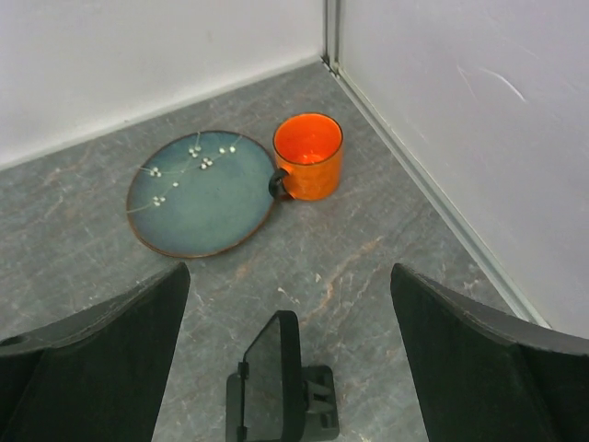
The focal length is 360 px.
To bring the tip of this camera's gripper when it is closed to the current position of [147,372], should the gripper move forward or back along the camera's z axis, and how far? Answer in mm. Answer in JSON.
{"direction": "back", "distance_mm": 41}

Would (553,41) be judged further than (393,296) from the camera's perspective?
Yes

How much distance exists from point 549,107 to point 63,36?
60.2 centimetres

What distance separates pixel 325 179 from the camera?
1.515ft

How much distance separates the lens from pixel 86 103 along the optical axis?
0.582m

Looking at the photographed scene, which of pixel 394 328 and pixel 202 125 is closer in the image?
pixel 394 328

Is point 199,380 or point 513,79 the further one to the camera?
point 199,380

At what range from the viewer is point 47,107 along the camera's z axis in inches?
22.12

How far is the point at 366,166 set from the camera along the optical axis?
20.70 inches

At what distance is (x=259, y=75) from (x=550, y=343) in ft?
2.184

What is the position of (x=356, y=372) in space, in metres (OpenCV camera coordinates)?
(0.069, 0.162, 0.386)

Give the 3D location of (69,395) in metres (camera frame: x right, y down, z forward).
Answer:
(-0.044, 0.034, 0.071)

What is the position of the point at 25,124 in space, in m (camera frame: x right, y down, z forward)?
(-0.428, -0.155, 0.570)

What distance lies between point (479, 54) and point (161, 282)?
0.401 m

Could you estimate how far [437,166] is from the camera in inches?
20.21

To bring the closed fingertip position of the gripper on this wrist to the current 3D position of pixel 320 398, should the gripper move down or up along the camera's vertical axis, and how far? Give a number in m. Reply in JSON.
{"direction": "down", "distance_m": 0.147}

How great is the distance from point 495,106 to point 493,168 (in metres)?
0.073

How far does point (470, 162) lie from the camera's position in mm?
451

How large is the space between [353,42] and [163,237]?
446 millimetres

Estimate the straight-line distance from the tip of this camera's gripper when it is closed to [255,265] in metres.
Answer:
0.315

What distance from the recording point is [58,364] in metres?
0.068

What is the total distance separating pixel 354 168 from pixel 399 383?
289 millimetres

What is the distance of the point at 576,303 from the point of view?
378 millimetres

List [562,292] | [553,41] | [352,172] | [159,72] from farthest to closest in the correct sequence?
1. [159,72]
2. [352,172]
3. [562,292]
4. [553,41]

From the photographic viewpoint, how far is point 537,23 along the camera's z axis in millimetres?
306

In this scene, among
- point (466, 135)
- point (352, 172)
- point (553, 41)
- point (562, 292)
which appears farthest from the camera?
point (352, 172)

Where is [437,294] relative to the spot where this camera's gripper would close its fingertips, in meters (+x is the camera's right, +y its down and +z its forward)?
(0.045, 0.001, -0.043)
